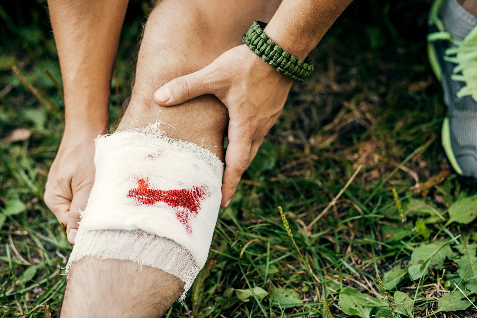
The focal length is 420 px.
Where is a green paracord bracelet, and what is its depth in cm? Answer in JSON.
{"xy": [276, 53], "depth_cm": 39.1}
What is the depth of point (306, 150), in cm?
56.9
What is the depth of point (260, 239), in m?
0.466
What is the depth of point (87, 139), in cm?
44.4
